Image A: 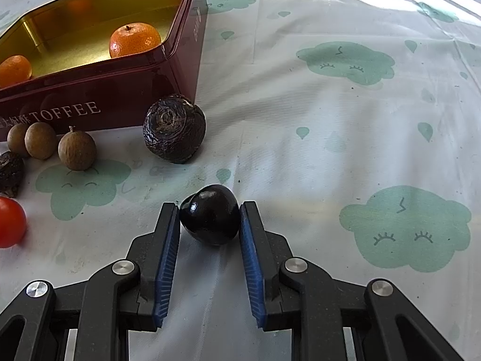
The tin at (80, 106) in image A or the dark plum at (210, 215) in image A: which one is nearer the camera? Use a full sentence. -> Of the tin at (80, 106) in image A and the dark plum at (210, 215) in image A, the lower depth value goes to the dark plum.
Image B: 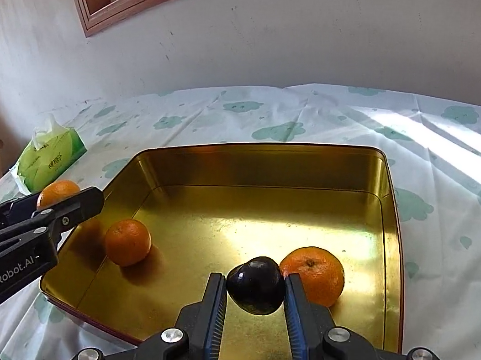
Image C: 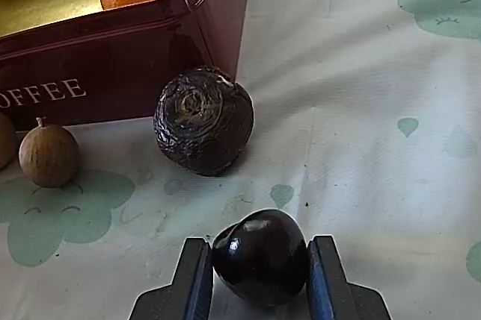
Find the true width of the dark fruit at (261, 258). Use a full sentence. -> The dark fruit at (261, 258) has a width of 0.9 in.
